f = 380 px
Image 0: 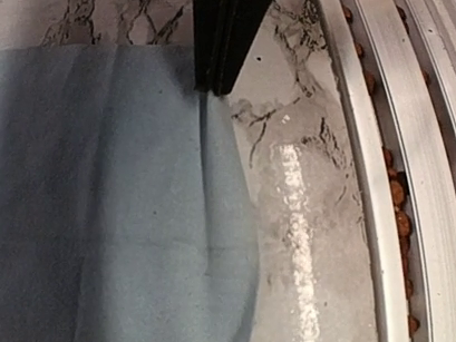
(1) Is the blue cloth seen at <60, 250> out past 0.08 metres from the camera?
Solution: Yes
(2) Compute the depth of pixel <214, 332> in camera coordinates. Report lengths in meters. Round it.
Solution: 0.10
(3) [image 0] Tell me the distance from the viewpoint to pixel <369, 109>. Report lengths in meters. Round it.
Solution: 0.13
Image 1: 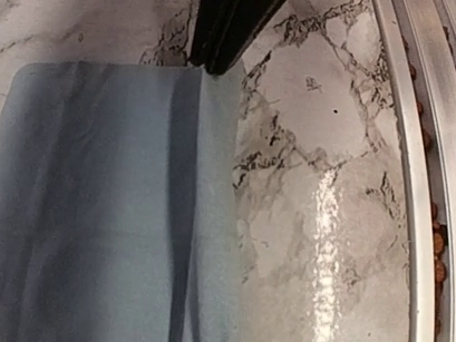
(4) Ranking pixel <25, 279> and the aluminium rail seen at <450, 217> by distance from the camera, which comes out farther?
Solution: aluminium rail seen at <450, 217>
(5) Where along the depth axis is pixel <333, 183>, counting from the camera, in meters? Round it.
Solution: 0.13
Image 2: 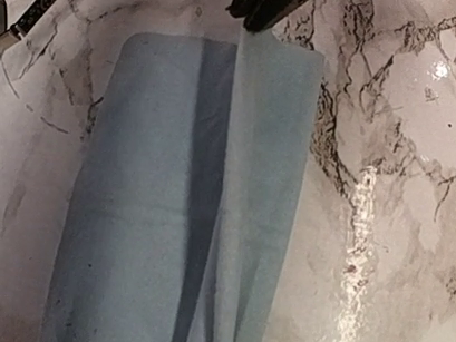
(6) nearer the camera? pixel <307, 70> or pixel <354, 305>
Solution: pixel <354, 305>
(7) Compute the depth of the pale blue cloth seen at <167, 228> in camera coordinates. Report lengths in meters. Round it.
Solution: 0.12
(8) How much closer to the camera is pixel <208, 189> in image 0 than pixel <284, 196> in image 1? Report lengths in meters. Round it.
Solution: 0.02
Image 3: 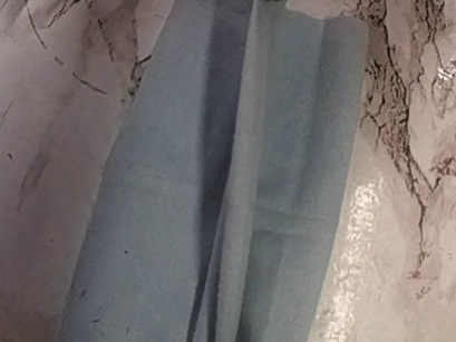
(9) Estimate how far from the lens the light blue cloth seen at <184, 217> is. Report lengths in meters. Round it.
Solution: 0.10
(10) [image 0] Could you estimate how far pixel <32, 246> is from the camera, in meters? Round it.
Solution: 0.10
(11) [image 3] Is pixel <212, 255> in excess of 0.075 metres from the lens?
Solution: Yes
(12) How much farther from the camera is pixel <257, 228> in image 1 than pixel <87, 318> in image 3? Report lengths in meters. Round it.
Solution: 0.03
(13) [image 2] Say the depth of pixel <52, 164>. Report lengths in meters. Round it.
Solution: 0.13
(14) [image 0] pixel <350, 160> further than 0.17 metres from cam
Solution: No
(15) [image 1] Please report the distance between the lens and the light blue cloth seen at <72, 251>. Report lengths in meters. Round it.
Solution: 0.12
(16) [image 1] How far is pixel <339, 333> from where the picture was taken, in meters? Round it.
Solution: 0.11
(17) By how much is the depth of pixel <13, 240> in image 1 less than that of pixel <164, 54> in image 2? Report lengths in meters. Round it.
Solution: 0.02
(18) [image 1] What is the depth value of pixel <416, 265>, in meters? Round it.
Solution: 0.12
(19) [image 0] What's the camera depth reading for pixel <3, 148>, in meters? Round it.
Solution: 0.11
